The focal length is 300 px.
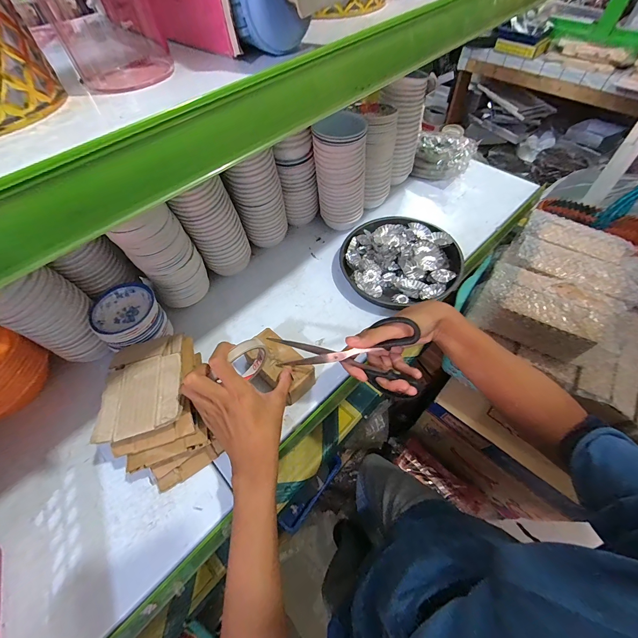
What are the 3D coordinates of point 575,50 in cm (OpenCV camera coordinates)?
(128.6, -134.3, 151.5)

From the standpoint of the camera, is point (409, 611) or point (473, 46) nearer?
point (409, 611)

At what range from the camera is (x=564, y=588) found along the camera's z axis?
24.2 cm

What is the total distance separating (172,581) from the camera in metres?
0.355

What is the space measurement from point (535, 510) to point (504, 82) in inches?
86.18

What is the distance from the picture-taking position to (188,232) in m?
0.485

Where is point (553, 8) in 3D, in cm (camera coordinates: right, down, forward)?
(119.0, -157.7, 153.7)

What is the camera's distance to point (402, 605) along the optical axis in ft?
1.206

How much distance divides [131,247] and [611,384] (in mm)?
746

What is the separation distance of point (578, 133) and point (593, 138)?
0.376ft

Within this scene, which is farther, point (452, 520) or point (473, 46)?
point (473, 46)

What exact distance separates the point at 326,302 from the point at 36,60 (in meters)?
0.426

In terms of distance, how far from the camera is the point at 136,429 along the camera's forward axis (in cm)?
34.2

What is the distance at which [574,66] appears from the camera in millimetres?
1498

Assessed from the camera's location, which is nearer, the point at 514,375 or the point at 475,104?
the point at 514,375

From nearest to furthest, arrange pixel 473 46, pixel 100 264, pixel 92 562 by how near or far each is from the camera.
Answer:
pixel 92 562 → pixel 100 264 → pixel 473 46

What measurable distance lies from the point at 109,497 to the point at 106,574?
0.266 feet

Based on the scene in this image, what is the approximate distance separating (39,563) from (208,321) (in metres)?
0.366

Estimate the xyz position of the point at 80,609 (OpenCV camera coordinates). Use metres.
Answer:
(-0.262, 0.318, 0.332)

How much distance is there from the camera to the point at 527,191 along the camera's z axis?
0.701 m

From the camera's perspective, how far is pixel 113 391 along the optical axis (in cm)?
37.3

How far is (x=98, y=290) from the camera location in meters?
0.471

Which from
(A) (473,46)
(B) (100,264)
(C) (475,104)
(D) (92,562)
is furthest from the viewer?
(C) (475,104)
